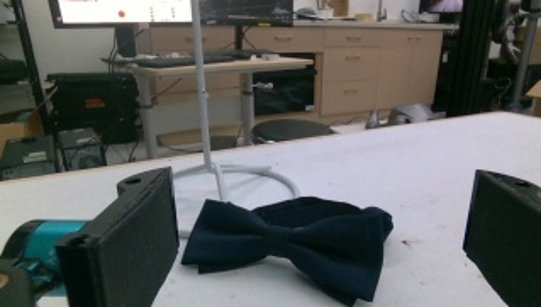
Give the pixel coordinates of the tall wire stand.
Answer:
(204, 77)

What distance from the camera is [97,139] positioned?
1.611 m

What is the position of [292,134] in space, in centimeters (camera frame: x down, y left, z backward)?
(-6.7, -8.3, -135.7)

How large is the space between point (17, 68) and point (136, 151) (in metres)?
0.886

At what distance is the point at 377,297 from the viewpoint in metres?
0.195

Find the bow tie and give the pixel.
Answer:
(299,241)

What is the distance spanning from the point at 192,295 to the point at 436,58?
372.3 cm

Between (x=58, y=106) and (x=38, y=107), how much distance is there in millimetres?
116

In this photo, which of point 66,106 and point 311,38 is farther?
point 311,38

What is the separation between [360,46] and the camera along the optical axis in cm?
304.5

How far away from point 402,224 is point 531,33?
11.978 feet

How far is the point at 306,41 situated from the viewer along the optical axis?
2.845m

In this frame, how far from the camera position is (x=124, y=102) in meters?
2.703

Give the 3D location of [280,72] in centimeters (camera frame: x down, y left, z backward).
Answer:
(-63.6, -8.4, -292.6)

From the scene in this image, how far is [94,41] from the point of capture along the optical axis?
2.822 m

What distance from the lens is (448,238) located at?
252 mm

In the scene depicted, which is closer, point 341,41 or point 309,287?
point 309,287

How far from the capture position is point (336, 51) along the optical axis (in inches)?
116.89

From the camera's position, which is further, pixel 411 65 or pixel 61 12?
pixel 411 65
